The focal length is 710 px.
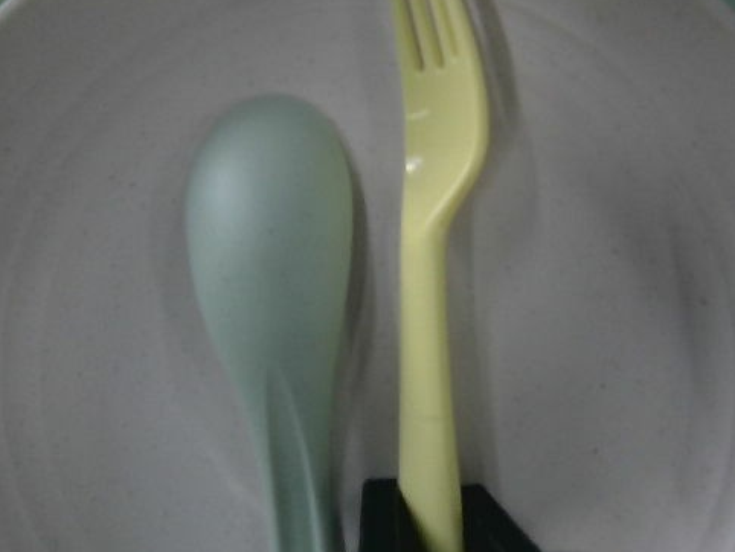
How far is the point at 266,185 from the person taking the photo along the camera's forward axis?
0.148 metres

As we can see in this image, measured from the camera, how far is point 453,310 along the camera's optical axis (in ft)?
0.511

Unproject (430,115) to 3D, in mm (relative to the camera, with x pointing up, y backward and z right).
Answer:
(34, -151, 14)

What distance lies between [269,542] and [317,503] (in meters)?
0.015

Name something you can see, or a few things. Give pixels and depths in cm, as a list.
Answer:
- off-white plate (653, 288): 15.1 cm
- grey-green spoon (272, 256): 14.8 cm
- pale-yellow fork (430, 212): 14.9 cm

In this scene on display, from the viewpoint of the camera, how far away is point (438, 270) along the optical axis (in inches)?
5.91

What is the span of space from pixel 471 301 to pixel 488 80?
0.159ft

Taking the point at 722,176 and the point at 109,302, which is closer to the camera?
the point at 722,176

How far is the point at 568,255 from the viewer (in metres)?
0.153

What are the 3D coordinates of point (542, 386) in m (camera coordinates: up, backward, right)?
(-0.024, -0.154, 0.038)

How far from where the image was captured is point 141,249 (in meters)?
0.163

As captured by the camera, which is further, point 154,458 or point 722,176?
point 154,458

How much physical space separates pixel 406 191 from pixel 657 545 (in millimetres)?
92

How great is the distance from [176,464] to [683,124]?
0.133 m

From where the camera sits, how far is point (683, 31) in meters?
0.139

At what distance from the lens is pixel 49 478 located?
6.39 inches

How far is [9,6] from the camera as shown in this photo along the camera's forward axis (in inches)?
5.79
